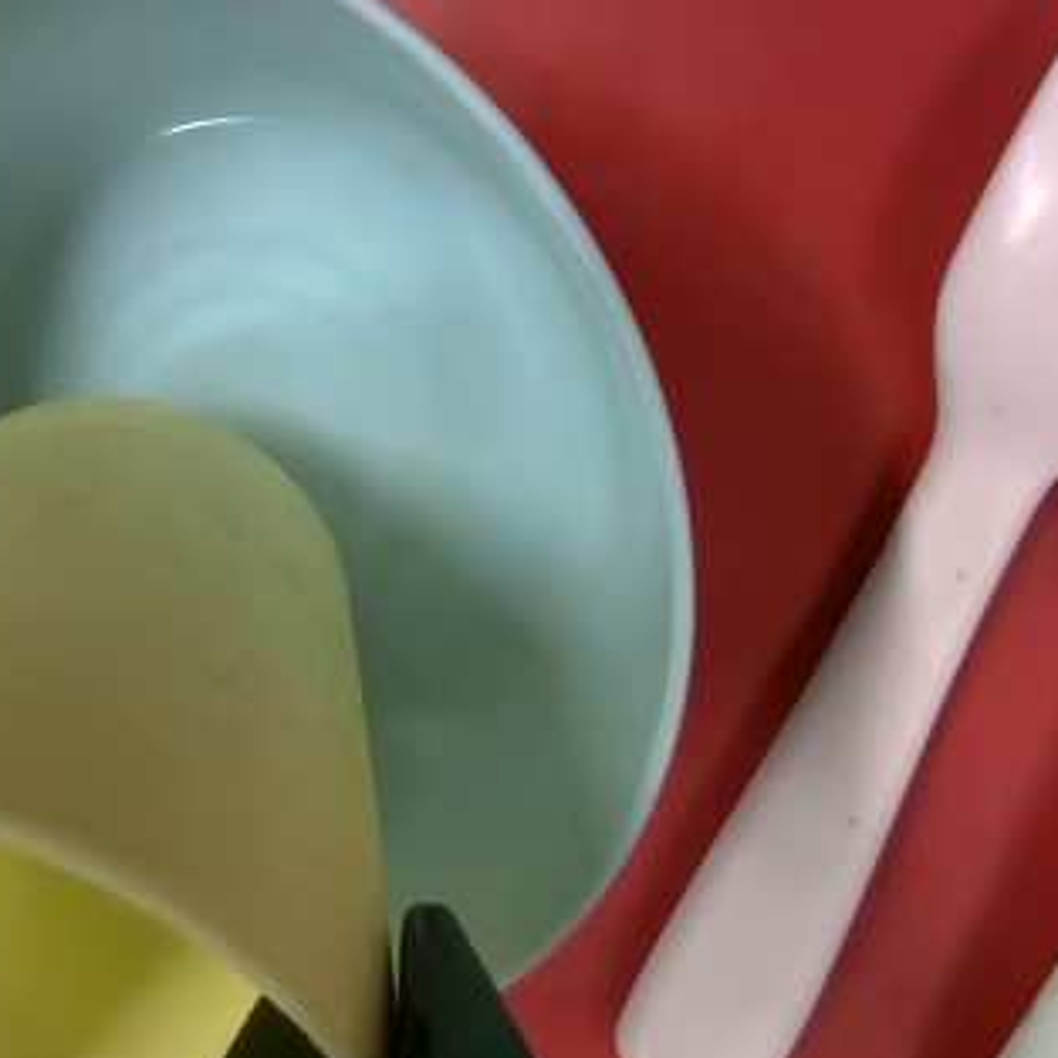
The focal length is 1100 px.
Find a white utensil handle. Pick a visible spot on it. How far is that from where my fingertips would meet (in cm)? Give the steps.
Where the fingertips would meet: pixel (375, 955), depth ~ 9.5 cm
White utensil handle: pixel (738, 965), depth ~ 14.6 cm
Ahead = object depth - fingertip depth = 14.6 - 9.5 = 5.1 cm
Right of the fingertips ~ 4.8 cm
Down from the fingertips ~ 2.0 cm
Distance = sqrt(ahead**2 + right**2 + down**2) = sqrt(5.1**2 + 4.8**2 + 2.0**2) = 7.3 cm
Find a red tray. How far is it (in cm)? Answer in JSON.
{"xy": [762, 96], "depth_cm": 11.8}
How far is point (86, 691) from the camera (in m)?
0.07
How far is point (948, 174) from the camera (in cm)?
11.4
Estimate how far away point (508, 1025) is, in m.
0.07
